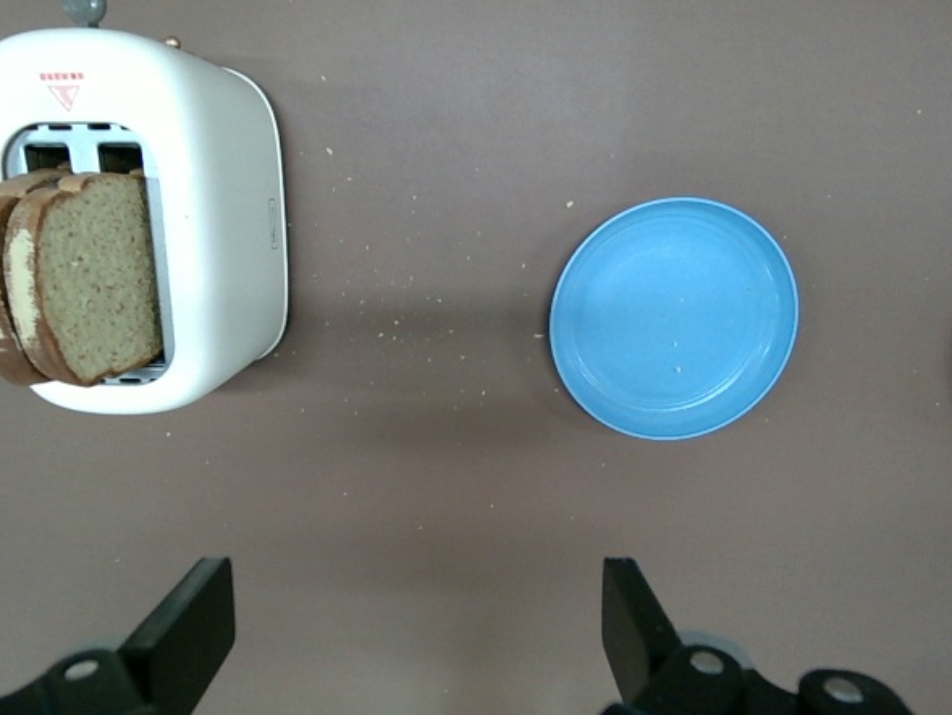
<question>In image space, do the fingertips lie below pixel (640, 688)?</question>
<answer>No.</answer>
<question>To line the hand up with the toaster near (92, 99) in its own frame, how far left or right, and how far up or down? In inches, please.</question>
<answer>Left by 7.5 in, up by 6.8 in.</answer>
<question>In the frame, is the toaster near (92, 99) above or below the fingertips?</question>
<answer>Above.</answer>
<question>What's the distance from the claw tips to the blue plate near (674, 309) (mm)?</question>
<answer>406 mm.</answer>
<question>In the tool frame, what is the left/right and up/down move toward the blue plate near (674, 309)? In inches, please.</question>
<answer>Right by 7.3 in, up by 2.0 in.</answer>
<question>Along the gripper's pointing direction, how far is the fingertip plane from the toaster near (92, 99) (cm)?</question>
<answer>18.9 cm.</answer>
